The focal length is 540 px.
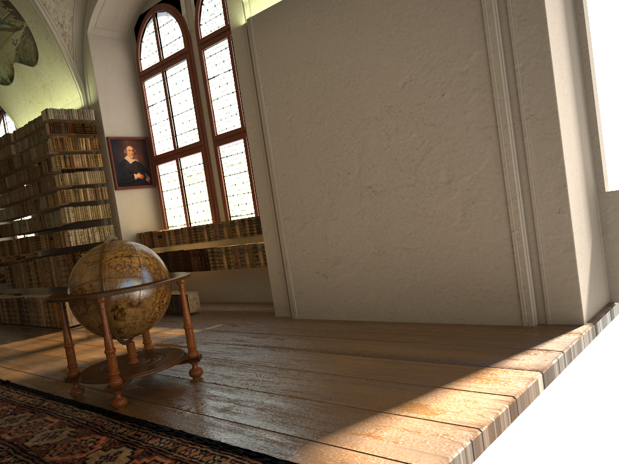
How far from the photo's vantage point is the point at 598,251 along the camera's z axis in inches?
211

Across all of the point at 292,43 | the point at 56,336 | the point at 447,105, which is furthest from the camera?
the point at 56,336

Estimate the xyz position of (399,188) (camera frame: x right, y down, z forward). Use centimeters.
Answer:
(98, -59, 582)

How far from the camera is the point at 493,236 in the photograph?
17.1 ft

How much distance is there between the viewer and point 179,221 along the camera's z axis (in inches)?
405

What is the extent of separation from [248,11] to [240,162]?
8.56 feet

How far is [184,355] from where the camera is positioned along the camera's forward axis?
5.01m

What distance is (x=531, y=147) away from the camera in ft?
16.2

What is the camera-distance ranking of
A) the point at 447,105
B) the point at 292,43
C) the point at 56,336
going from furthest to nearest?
the point at 56,336 > the point at 292,43 > the point at 447,105

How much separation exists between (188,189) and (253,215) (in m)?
1.80

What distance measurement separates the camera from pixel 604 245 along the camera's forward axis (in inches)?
215

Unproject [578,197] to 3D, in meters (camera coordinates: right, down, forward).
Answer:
(2.51, -0.42, 5.01)

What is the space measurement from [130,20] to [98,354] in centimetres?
665

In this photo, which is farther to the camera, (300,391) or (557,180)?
(557,180)

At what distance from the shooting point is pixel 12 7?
9473 millimetres

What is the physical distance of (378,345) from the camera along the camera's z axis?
17.1 ft

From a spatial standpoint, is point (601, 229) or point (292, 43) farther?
point (292, 43)

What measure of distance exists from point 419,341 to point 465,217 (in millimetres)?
1321

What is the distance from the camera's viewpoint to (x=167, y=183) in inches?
409

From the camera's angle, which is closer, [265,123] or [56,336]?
[265,123]

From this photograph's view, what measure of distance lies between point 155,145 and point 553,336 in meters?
8.24

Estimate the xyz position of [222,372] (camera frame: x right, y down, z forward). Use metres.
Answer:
(-0.83, 1.24, 5.11)

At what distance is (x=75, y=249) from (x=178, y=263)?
317 cm
